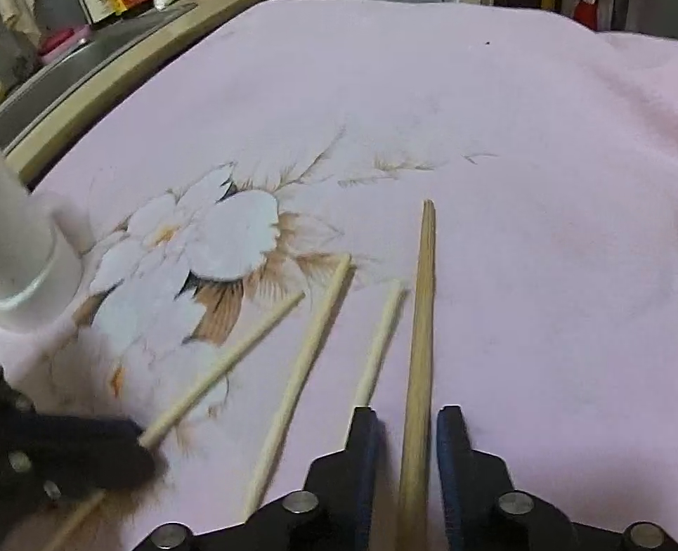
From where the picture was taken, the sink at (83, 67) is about 0.659 metres away.
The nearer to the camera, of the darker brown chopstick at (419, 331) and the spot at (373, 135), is the darker brown chopstick at (419, 331).
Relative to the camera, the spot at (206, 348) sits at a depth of 0.158 metres.
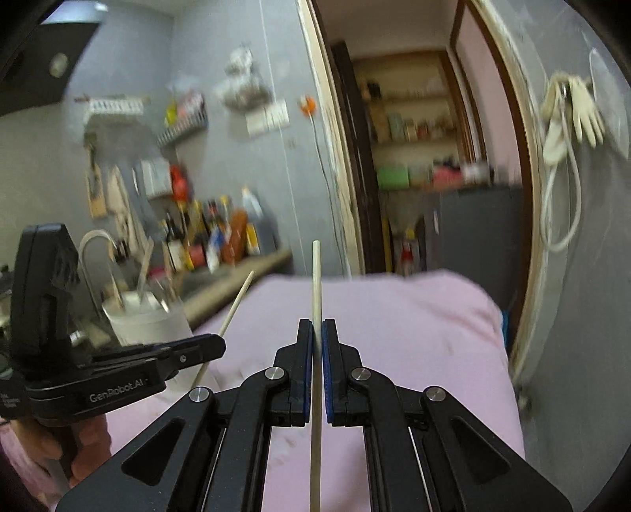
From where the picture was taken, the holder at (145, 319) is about 0.201 metres away.
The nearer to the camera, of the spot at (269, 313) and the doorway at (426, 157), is the spot at (269, 313).
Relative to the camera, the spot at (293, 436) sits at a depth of 0.191 metres.
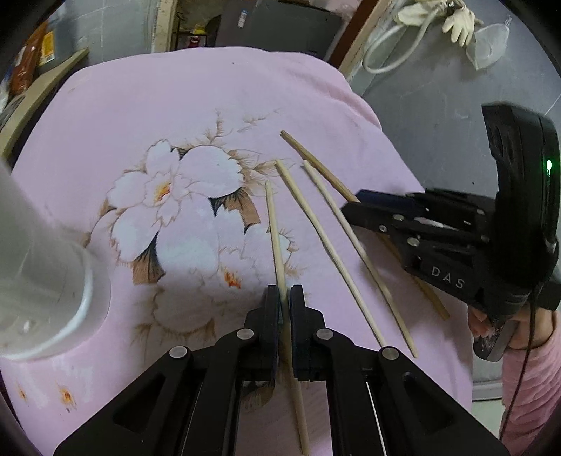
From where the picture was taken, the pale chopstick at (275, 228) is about 0.145 metres away.
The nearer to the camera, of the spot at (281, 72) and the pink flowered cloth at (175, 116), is the pink flowered cloth at (175, 116).
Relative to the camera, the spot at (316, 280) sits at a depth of 0.138 metres.
